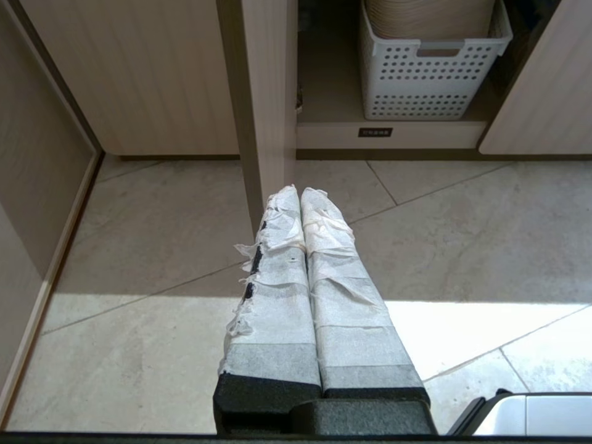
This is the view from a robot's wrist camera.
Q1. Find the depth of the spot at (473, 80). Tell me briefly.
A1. Looks like 82.5 cm.

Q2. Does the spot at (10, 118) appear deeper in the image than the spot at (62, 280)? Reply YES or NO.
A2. NO

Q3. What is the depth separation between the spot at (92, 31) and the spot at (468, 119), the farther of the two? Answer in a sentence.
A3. The spot at (468, 119) sits 25.8 cm further back.

